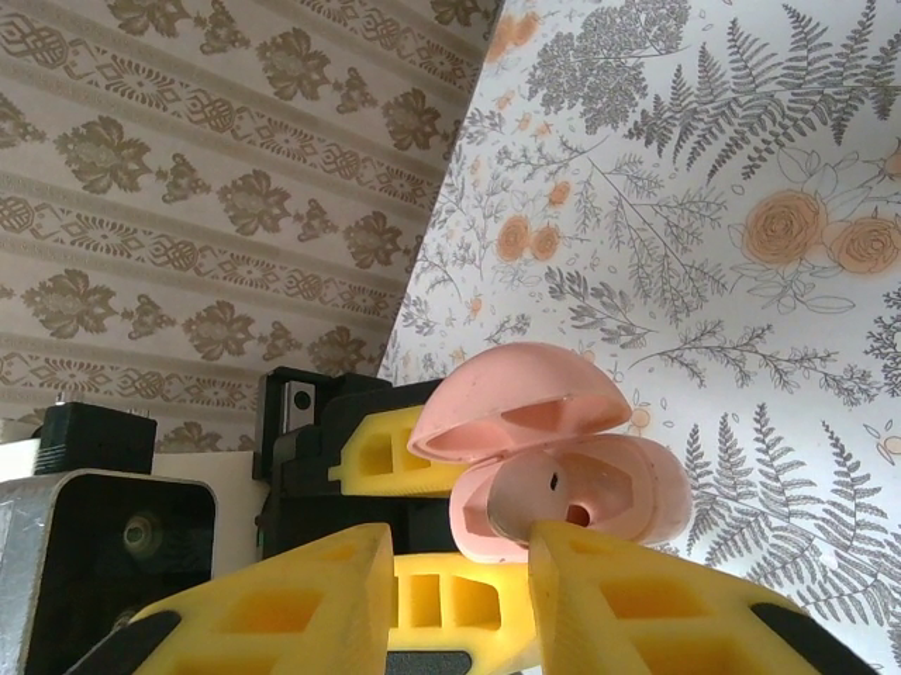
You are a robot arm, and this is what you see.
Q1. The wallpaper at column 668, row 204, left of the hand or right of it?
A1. Right!

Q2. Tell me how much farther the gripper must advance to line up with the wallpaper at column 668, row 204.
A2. Roughly 0.275 m ahead of the tips.

